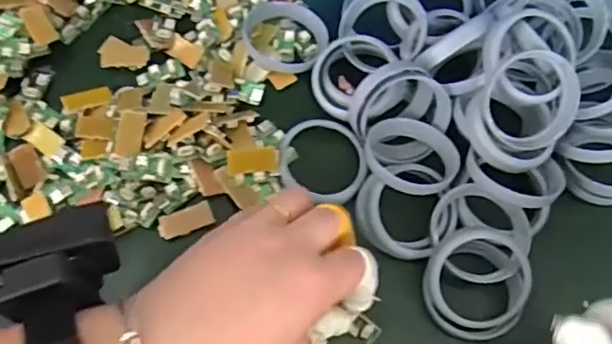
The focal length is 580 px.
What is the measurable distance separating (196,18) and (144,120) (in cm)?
10.2

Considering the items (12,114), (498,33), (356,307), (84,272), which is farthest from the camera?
(12,114)

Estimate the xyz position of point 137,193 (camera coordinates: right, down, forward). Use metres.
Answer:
(-0.104, 0.013, 0.359)

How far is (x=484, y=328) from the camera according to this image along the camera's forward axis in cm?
33.9

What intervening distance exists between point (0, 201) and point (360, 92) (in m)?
0.237

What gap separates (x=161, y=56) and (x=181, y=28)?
1.16 inches

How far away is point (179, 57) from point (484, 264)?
0.253 metres

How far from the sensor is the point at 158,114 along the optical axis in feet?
1.257

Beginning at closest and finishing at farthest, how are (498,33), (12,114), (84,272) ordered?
(84,272) < (498,33) < (12,114)

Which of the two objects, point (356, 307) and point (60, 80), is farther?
point (60, 80)

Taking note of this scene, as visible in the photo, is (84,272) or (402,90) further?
(402,90)

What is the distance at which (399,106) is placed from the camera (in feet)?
1.320

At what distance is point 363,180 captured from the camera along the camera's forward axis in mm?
376

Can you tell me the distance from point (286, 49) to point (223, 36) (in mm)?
47

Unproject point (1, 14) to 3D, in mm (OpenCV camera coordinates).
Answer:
(-219, -113, 419)

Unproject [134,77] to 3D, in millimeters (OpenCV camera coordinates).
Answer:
(-122, -67, 414)

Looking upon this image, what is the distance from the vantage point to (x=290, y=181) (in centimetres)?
37.4

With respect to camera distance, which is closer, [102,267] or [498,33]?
[102,267]

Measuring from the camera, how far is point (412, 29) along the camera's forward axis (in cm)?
40.7

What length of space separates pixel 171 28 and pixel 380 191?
200mm

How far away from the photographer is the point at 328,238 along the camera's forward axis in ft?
0.968

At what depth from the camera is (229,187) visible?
365mm

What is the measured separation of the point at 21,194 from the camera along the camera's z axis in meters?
0.363
